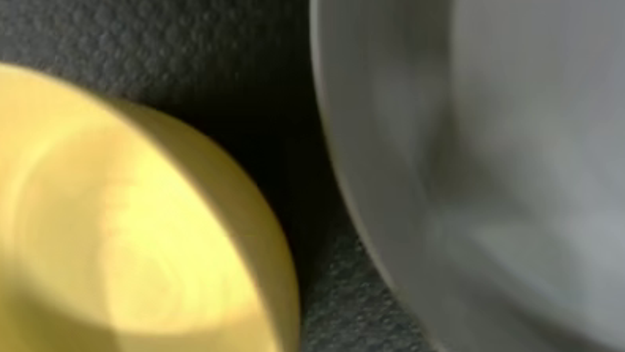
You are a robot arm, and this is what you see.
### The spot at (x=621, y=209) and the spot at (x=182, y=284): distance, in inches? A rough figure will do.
4 inches

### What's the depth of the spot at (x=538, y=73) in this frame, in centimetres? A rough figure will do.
11 centimetres

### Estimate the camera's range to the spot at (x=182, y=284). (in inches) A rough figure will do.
5 inches

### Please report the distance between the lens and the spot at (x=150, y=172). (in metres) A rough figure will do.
0.13 metres

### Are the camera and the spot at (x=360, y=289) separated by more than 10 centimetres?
yes

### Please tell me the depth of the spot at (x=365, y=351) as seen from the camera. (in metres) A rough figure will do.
0.13 metres

